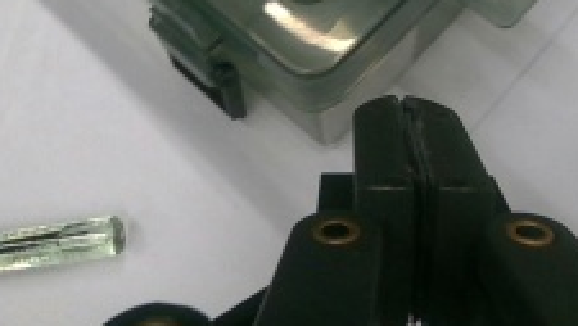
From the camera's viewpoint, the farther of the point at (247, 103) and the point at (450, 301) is the point at (247, 103).
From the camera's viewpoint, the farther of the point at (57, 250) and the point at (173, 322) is the point at (57, 250).
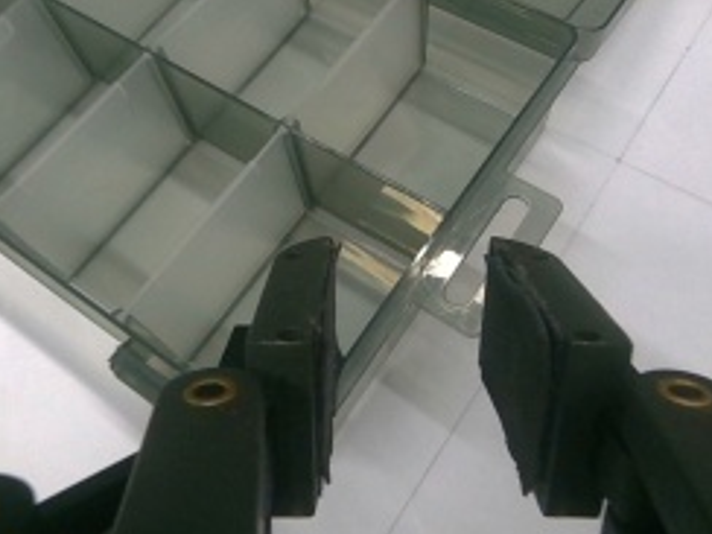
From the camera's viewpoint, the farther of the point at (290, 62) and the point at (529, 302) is the point at (290, 62).
